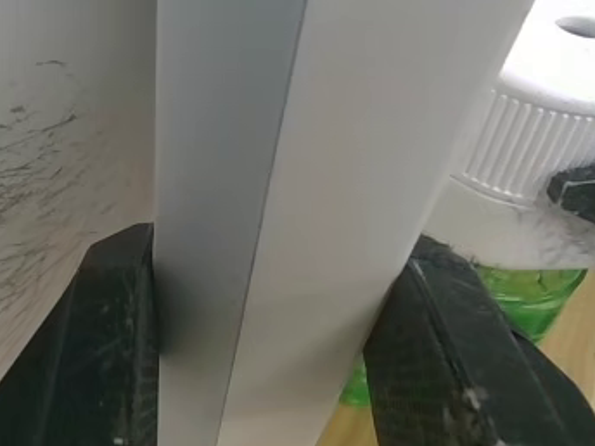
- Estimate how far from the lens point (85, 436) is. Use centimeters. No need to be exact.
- 6 cm
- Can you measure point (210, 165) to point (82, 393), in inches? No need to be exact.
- 1 in
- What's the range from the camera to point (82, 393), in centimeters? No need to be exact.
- 6 cm
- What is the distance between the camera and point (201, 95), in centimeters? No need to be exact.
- 6 cm
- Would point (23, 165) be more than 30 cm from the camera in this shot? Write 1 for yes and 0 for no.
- 0
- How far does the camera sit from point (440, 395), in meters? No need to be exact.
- 0.07 m
